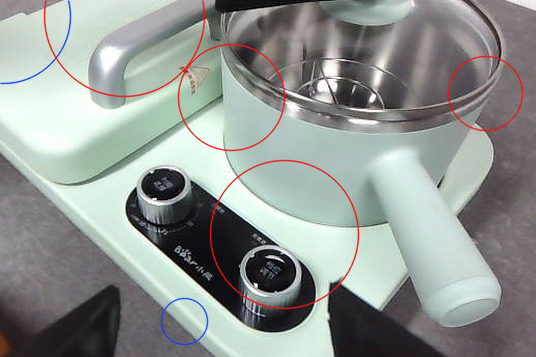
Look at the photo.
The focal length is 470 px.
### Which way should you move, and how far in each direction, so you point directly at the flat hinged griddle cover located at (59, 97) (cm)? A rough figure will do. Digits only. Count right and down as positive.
[-11, -1]

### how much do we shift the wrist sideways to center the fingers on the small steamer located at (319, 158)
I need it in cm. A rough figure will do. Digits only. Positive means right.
+5

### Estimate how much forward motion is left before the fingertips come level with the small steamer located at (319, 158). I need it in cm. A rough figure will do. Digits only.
13

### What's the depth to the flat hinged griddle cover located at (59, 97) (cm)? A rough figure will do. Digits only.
32

